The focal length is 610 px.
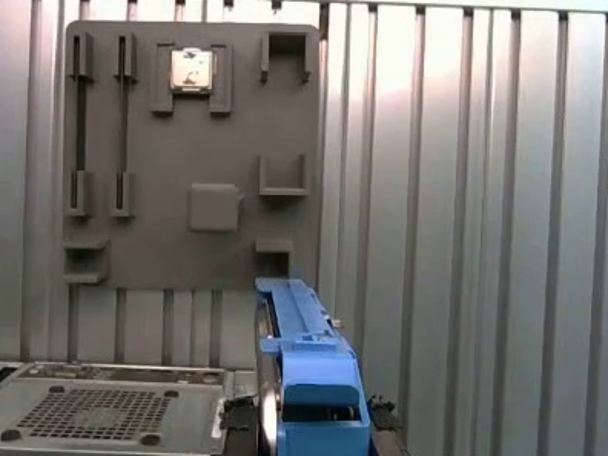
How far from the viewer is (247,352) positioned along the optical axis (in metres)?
0.506

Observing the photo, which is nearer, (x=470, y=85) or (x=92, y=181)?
(x=92, y=181)

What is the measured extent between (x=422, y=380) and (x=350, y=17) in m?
0.306

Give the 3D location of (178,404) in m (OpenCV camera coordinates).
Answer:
(-0.085, 0.119, 0.409)

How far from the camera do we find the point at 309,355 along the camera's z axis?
15.5 centimetres

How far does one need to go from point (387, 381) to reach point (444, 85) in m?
0.250

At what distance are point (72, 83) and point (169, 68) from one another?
0.256ft

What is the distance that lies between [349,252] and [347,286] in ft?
0.092

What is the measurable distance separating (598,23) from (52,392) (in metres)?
0.516

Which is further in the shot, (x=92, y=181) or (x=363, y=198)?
(x=363, y=198)

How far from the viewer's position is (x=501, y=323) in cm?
52.0

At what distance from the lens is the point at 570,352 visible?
0.525 m

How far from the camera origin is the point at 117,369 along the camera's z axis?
0.479 meters

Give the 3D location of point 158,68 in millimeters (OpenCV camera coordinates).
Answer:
(-116, -127, 473)

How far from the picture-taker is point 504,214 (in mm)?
516

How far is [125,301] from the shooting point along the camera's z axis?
1.635 feet

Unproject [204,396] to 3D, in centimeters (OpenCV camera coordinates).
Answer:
(-7.0, 11.9, 42.9)

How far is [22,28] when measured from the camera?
47.9cm

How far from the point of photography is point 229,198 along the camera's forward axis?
35.5 centimetres

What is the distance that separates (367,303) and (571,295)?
171 mm
